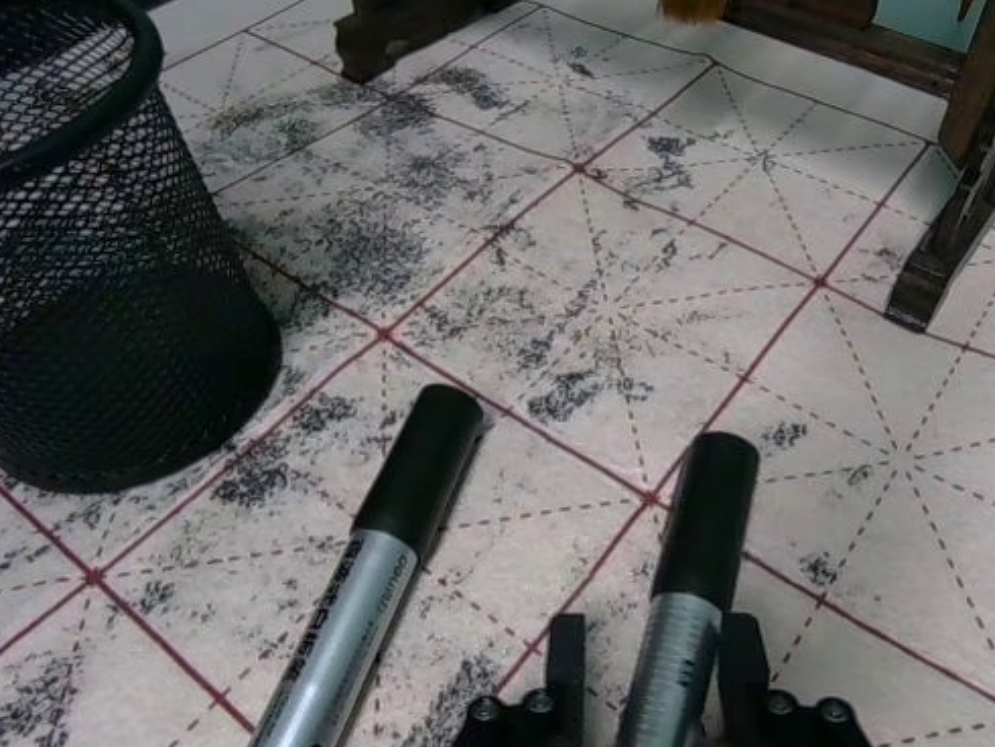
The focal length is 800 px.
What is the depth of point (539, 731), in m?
0.139
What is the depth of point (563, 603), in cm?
19.6
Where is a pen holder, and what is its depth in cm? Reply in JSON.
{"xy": [94, 268], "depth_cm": 17.5}
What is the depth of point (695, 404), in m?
0.234
